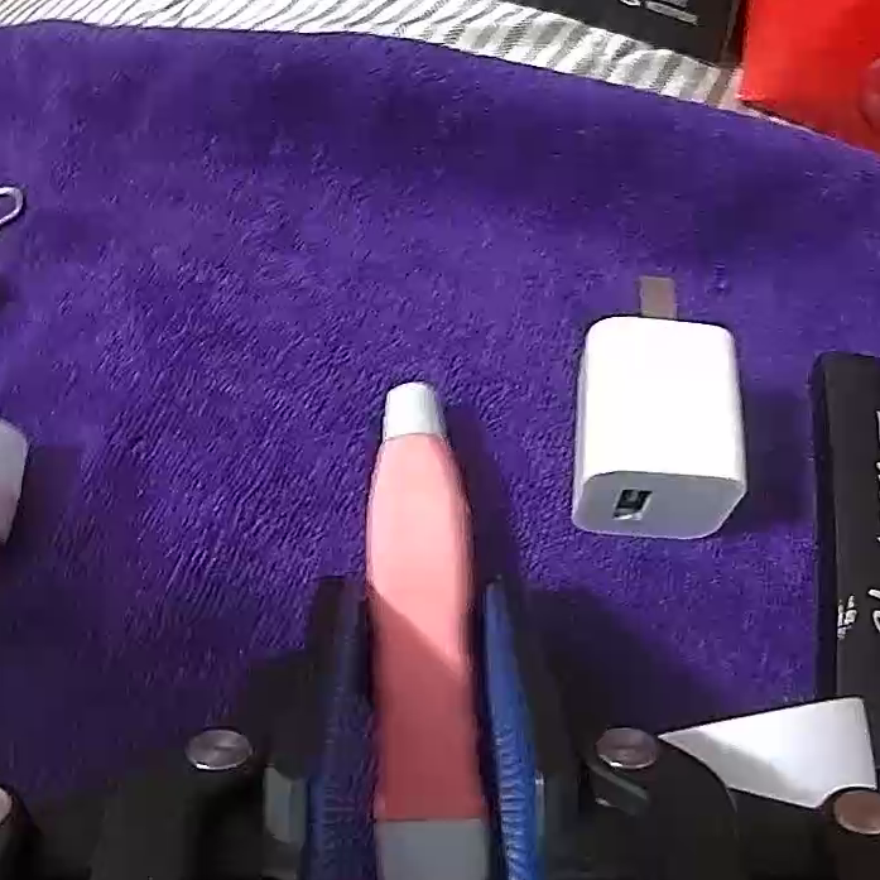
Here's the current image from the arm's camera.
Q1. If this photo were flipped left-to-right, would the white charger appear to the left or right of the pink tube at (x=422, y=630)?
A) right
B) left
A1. B) left

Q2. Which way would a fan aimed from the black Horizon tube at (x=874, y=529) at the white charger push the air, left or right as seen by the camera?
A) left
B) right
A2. A) left

